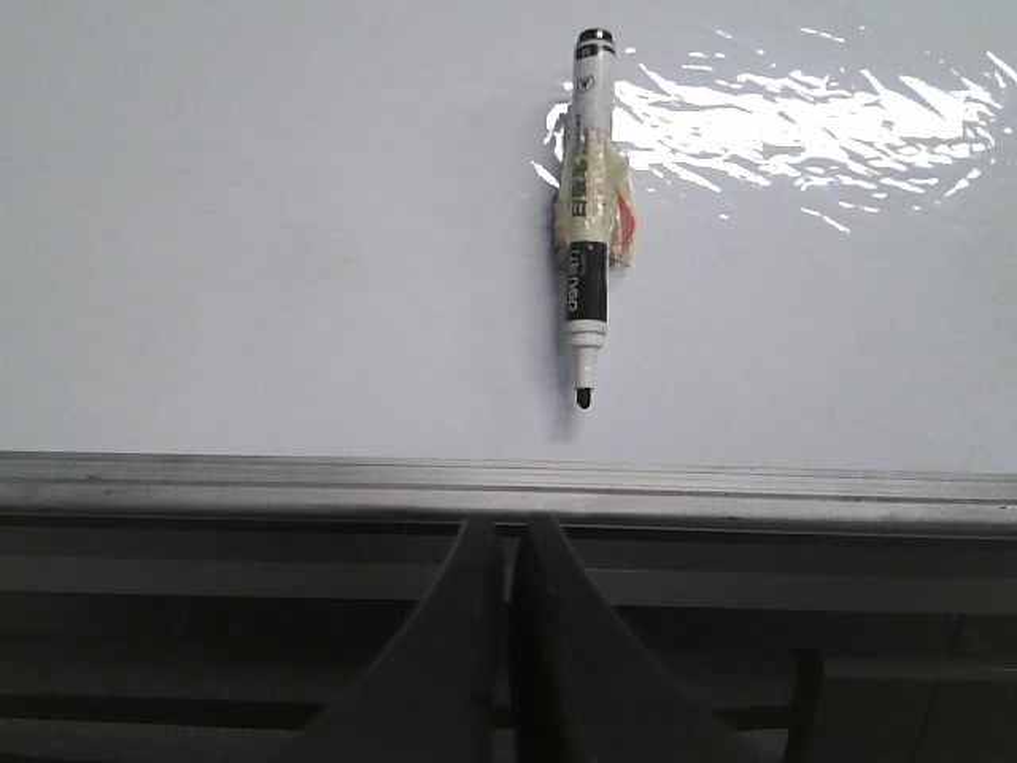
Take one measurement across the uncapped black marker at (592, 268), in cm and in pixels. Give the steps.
Real span ≈ 13.8 cm
Opposite edges: (587, 409), (602, 30)
Span in pixels = sqrt((602 - 587)^2 + (409 - 30)^2) = 379 px
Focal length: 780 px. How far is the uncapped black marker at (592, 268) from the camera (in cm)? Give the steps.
Depth = focal length * real span / span in pixels = 780 * 13.8 / 379 = 28.4 cm
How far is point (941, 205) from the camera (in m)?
0.314
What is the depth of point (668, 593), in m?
0.285
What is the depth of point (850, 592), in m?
0.286
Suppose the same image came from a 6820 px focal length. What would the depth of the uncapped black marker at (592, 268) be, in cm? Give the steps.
Depth = focal length * real span / span in pixels = 6820 * 13.8 / 379 = 248.3 cm
